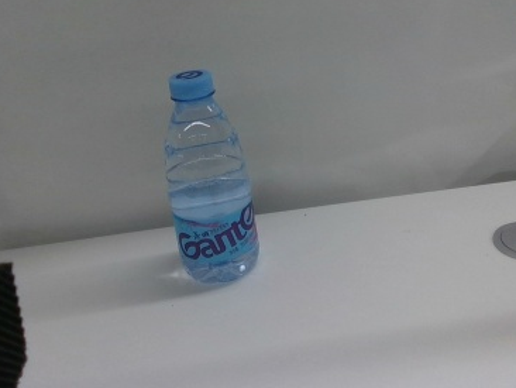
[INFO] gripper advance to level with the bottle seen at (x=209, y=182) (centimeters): 34
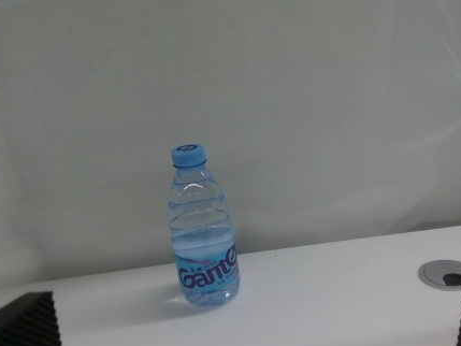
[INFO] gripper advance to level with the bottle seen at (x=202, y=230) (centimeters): 34
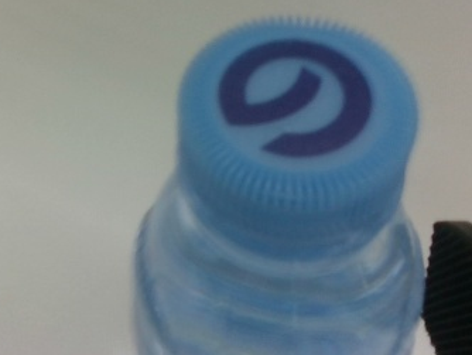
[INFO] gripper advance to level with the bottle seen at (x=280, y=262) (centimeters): 10
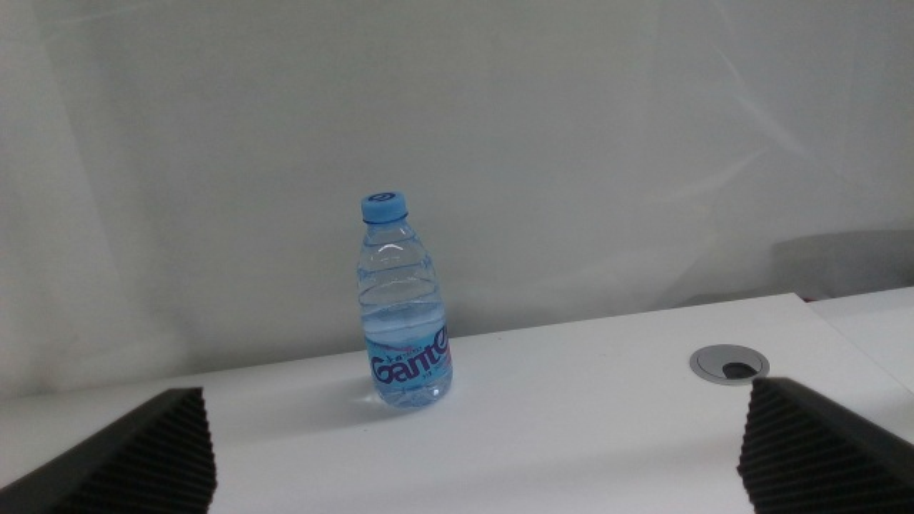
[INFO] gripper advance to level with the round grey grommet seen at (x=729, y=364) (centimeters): 35
